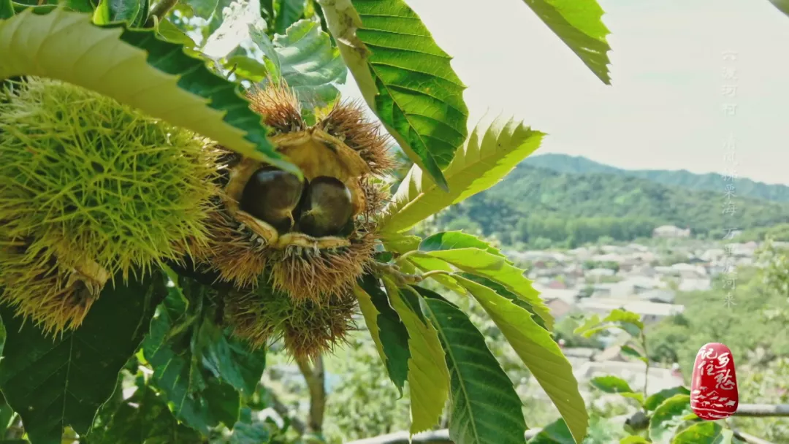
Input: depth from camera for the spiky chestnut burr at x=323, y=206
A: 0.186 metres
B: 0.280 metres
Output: B
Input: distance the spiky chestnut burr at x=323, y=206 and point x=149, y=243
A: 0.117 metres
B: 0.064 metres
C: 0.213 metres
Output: B
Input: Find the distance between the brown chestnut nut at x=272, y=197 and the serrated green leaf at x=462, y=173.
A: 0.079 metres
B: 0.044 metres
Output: A
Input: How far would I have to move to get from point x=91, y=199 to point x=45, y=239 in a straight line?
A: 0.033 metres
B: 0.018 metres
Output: B
